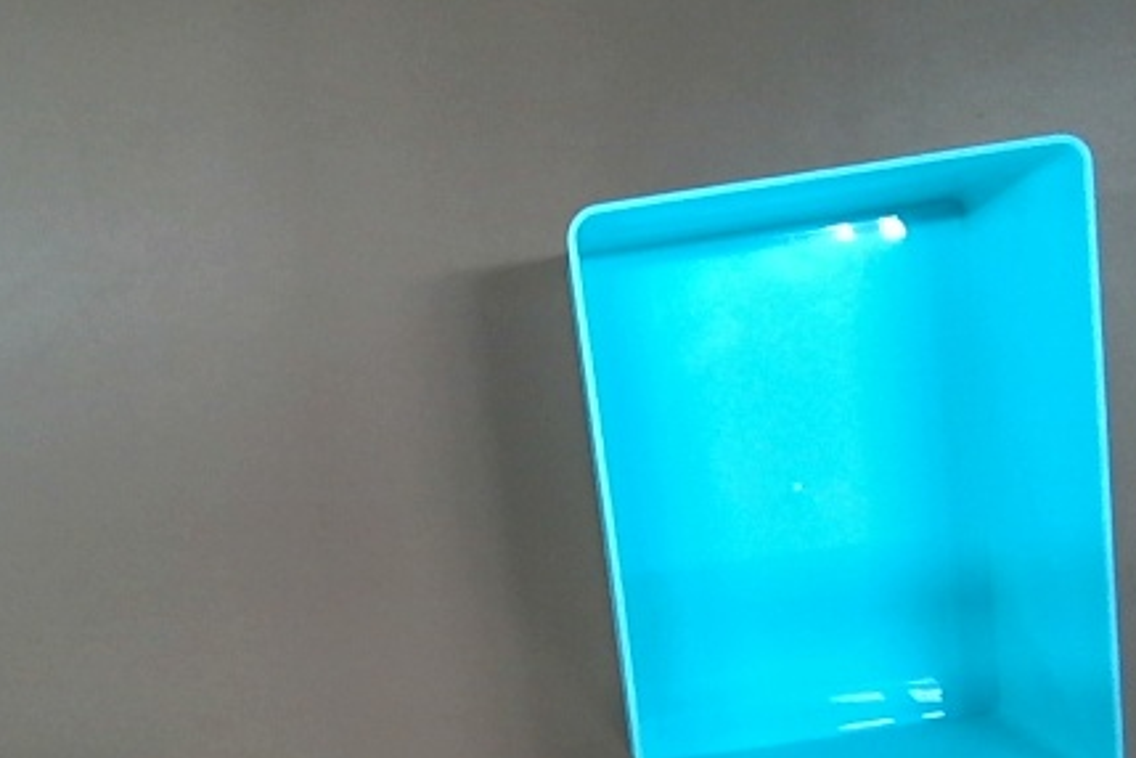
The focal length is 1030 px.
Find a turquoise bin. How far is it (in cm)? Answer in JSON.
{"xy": [846, 361], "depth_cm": 57.5}
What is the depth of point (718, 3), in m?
0.548
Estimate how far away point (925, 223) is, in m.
0.564
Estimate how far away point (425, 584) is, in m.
0.597
